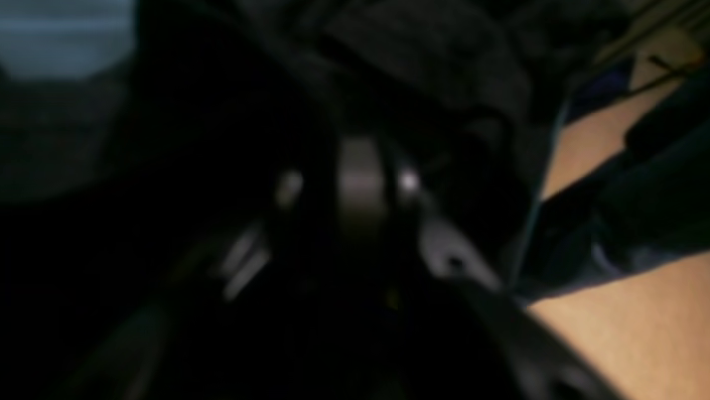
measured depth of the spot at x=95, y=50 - 0.219 meters
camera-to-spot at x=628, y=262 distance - 0.933 meters
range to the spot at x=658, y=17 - 0.741 meters
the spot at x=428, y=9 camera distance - 0.245 meters
